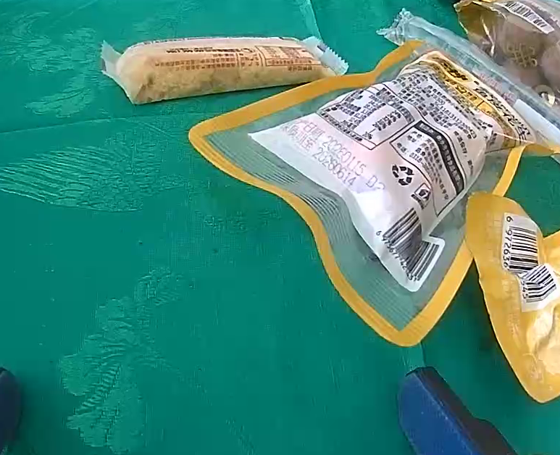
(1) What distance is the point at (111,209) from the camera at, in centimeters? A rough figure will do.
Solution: 14 cm
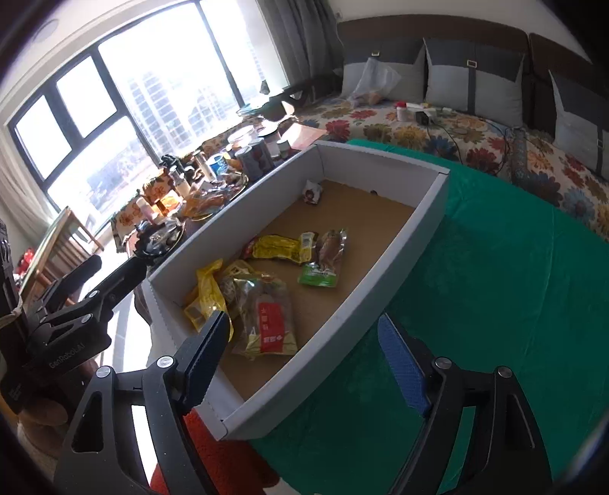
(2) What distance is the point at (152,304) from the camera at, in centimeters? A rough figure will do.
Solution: 33 cm
